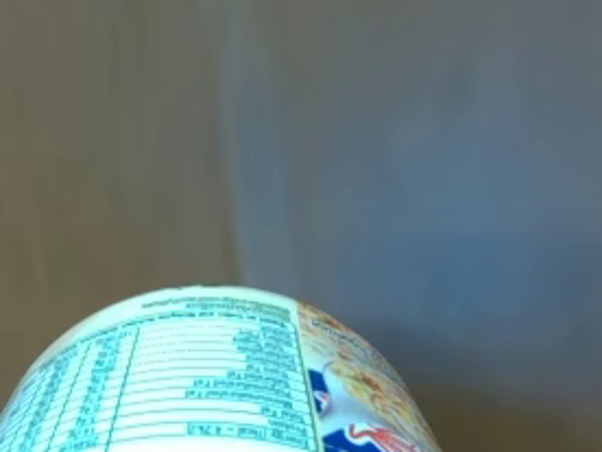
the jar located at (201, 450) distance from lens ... 2.7 inches.
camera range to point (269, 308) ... 3.8 inches.
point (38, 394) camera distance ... 3.4 inches.
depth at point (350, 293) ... 6.6 inches.
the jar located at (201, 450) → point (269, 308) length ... 1.2 inches.
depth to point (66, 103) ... 6.6 inches.
